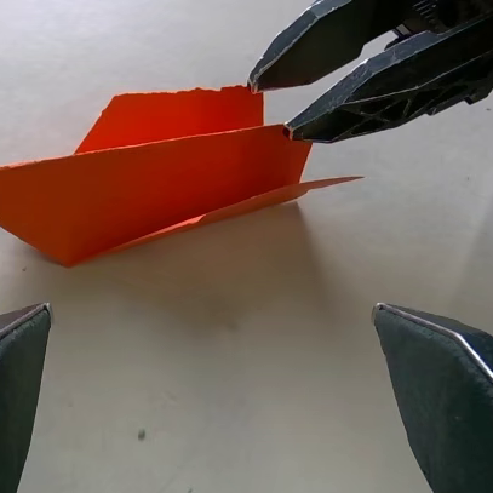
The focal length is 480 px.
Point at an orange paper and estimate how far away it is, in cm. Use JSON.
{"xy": [170, 162], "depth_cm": 15.7}
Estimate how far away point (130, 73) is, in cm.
24.3
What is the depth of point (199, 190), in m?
0.174
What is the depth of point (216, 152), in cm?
16.4
